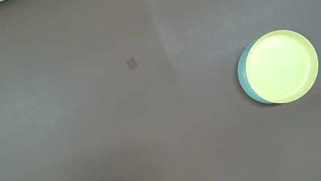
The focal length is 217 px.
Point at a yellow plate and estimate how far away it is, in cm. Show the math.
Position in the image: (282, 66)
Edges: (237, 67), (318, 67)
Size in pixels = 318 - 237 = 81 px
Real size: about 19.8 cm
Distance = focal length * real size / size in pixels = 217 * 19.8 / 81 = 53.0 cm
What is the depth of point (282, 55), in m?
0.561
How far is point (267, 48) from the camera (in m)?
0.560
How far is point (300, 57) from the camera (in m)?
0.557
